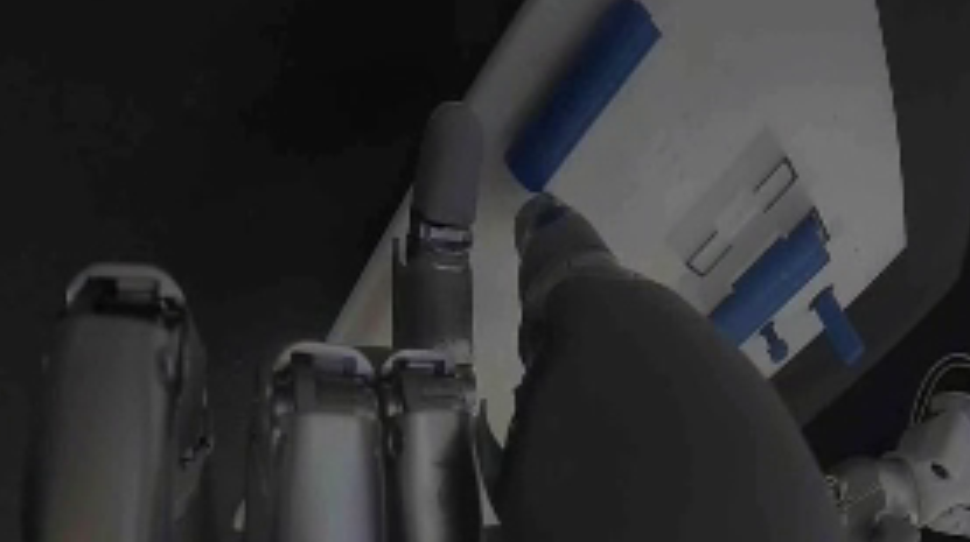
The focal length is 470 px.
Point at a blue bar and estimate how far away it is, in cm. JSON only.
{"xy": [583, 85], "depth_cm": 11.7}
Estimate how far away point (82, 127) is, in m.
0.095
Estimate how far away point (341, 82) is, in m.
0.113
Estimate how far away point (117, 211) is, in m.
0.114
